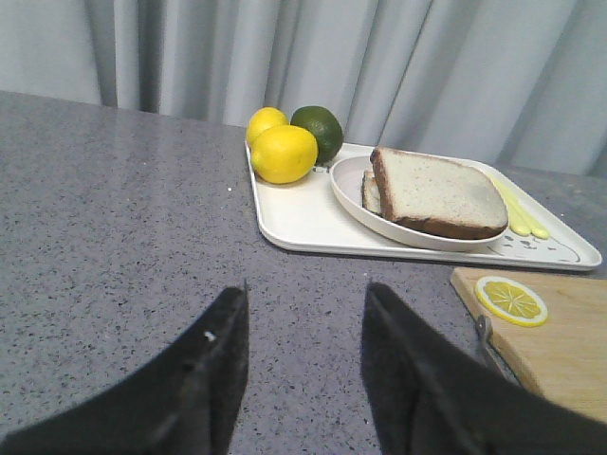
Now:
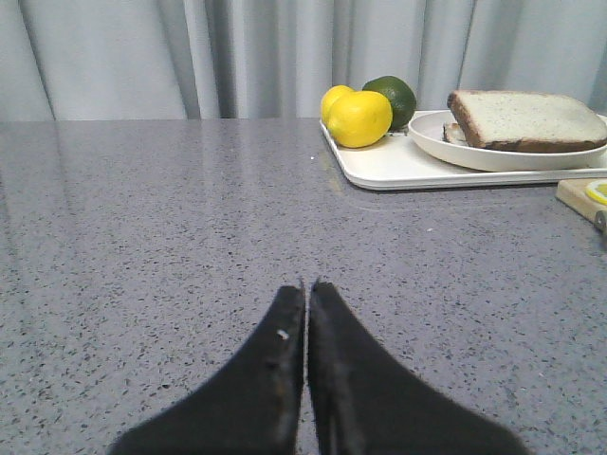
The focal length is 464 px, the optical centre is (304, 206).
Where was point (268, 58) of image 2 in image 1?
[202, 55]
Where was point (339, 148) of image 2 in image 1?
[259, 182]
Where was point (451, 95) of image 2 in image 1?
[375, 150]
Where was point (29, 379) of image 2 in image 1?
out of view
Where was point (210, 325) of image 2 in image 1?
hidden
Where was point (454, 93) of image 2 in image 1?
[378, 149]
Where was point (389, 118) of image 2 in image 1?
[314, 157]
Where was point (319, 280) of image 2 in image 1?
hidden
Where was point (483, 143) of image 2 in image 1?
[394, 217]
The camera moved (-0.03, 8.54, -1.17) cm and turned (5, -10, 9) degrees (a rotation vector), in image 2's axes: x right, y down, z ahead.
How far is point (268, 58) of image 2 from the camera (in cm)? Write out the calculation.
Match in image 1: (202, 55)
Lens distortion: small
Corrected for the turn = (202, 55) rotated by (-5, 10, -9) degrees = (268, 112)
Shift in y = 112 - 58 = 54 px
Pixels from centre = 112 - 206 = -94 px
Depth = (focal length * move down - pixels from centre * move ahead) / shift = (464 * 8.54 - (-94) * (-1.17)) / 54 = (3962.56 - 109.98) / 54 = 3852.58 / 54 = 71.3 cm
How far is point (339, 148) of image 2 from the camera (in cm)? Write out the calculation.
Match in image 1: (259, 182)
Lens distortion: small
Corrected for the turn = (259, 182) rotated by (-5, 10, -9) degrees = (340, 223)
Shift in y = 223 - 148 = 75 px
Pixels from centre = 223 - 206 = 17 px
Depth = (focal length * move down - pixels from centre * move ahead) / shift = (464 * 8.54 - 17 * (-1.17)) / 75 = (3962.56 - (-19.89)) / 75 = 3982.45 / 75 = 53.1 cm
